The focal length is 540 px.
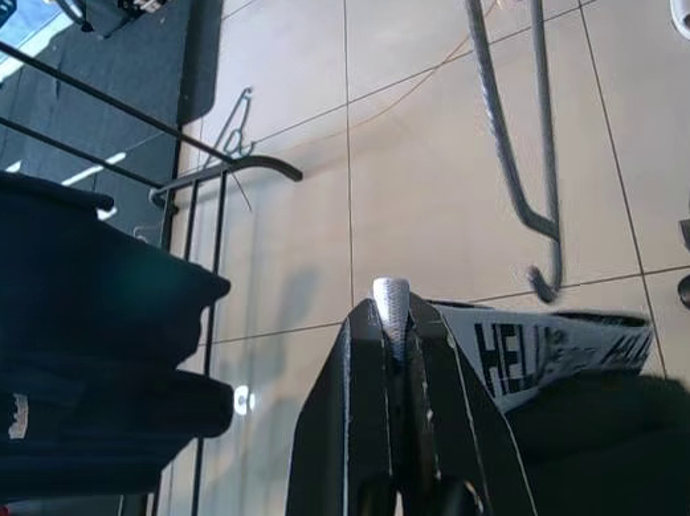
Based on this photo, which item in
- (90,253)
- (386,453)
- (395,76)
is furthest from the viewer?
(395,76)

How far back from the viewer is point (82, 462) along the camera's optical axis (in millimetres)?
835

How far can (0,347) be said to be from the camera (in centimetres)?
73.1

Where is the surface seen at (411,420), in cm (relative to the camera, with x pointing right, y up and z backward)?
(0.9, -2.3, -7.5)

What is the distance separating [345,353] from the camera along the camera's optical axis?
0.084 m

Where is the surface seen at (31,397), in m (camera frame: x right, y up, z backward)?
(-0.434, -0.193, -0.746)

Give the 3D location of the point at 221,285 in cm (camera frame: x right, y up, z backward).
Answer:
(-23.3, -5.0, -101.6)

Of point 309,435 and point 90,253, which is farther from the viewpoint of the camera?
point 90,253

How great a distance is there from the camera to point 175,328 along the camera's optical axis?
3.060 feet

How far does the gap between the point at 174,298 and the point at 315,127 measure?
595 mm

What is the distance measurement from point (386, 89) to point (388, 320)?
1.200 metres

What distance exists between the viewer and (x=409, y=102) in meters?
1.167

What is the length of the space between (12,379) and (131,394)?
17.3 cm

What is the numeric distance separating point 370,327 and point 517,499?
0.119ft

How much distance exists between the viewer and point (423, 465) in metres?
0.067

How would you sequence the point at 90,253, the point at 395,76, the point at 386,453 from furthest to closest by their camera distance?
the point at 395,76, the point at 90,253, the point at 386,453

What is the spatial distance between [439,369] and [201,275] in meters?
0.936

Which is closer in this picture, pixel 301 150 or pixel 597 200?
pixel 597 200

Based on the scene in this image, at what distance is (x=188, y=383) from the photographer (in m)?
0.911

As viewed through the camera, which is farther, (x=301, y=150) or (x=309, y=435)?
(x=301, y=150)

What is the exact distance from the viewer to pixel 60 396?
0.769 meters

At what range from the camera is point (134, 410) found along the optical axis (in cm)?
85.1

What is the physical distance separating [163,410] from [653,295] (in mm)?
795
